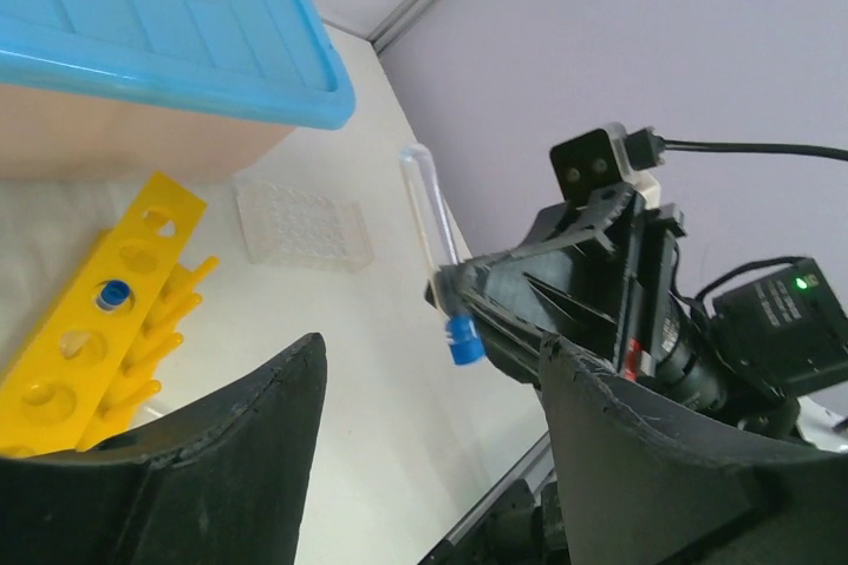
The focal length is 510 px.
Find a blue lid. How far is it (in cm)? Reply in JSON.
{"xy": [461, 329], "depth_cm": 19.3}
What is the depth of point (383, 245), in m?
0.649
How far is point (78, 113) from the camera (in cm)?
30.4
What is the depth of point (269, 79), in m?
0.369
